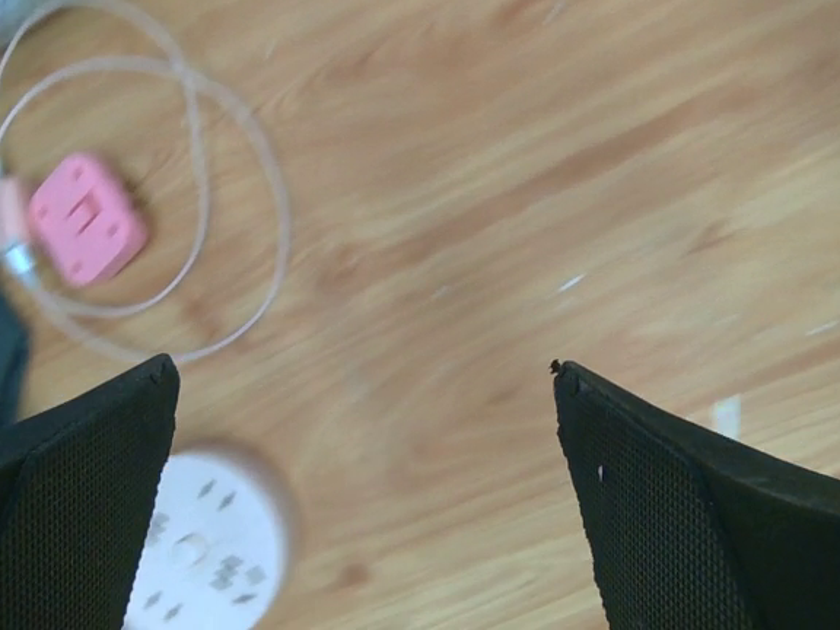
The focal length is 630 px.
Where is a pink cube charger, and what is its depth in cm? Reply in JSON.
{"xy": [86, 222], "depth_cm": 35.5}
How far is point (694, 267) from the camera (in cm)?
32.7
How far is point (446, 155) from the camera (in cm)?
35.1
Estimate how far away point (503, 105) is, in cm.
34.8
